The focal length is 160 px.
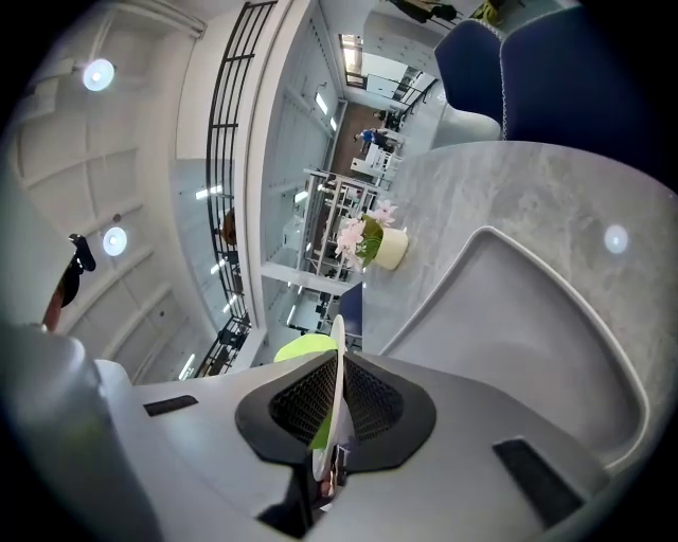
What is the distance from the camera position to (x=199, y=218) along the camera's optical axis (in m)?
3.876

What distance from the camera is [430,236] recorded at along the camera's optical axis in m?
0.337

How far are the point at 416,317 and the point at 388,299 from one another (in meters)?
0.223

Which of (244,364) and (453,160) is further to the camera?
(244,364)

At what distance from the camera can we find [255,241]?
2.809 meters

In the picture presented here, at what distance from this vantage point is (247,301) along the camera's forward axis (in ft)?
12.426

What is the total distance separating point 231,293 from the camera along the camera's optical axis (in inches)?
164.37

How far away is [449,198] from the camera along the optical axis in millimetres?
283

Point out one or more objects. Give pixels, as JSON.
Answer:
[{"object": "tray", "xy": [530, 319]}, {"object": "dish", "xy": [339, 335]}, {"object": "vegetable", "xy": [302, 346]}]

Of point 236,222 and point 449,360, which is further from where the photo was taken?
point 236,222

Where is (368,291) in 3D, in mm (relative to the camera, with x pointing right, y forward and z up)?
(126, 739, -77)

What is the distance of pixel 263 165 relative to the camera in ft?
6.641

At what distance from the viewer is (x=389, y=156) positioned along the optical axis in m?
3.769

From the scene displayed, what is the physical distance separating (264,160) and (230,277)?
3186mm

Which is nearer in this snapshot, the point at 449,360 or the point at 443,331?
the point at 449,360

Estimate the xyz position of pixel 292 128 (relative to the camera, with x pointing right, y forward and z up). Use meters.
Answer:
(-1.024, 2.623, 3.118)

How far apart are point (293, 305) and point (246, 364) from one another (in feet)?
8.118

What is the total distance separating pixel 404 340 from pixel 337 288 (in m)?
3.128
